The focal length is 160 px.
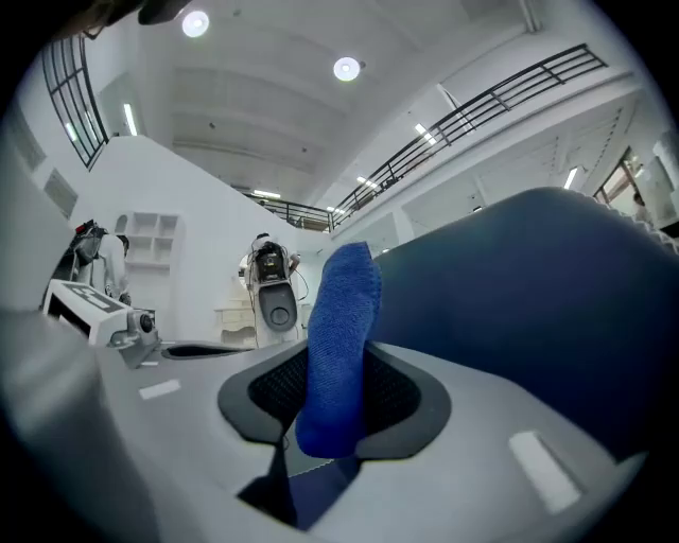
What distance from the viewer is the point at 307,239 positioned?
451.8cm

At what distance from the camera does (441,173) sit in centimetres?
210.3

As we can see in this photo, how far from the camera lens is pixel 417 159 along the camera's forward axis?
2.673 meters

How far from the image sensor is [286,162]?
5.275 metres

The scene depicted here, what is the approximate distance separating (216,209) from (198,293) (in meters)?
1.214

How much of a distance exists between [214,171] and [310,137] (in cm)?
402.3

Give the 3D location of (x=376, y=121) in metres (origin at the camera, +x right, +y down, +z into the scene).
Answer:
(0.974, -3.827, 3.277)

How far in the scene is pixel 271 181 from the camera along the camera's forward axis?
238.44 inches

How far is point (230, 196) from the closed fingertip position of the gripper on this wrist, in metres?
2.832

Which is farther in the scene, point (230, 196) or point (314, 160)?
point (314, 160)

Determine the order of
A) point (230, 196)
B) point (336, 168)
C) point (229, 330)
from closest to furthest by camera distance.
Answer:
point (229, 330), point (230, 196), point (336, 168)

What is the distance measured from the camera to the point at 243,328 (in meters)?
1.533

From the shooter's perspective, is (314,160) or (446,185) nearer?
(446,185)

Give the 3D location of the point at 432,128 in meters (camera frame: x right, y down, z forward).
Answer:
(1.781, -2.641, 2.216)

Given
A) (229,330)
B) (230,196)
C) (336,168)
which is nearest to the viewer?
(229,330)

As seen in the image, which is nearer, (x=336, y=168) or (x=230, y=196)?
(x=230, y=196)

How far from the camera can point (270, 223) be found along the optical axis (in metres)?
2.427

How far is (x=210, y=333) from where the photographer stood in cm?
157.5

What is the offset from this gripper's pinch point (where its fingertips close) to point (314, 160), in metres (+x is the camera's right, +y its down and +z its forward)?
(-0.911, -4.063, 5.234)

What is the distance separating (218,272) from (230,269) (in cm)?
17.1

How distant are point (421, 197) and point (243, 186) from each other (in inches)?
275.10

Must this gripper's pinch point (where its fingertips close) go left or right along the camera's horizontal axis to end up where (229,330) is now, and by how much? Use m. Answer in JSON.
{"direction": "left", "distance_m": 1.133}

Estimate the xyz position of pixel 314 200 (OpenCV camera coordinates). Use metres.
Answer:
(-1.013, -2.746, 6.316)

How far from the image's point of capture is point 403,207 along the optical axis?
9.331 feet

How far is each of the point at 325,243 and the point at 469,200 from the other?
3.945 meters

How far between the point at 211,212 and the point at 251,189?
5.378 m
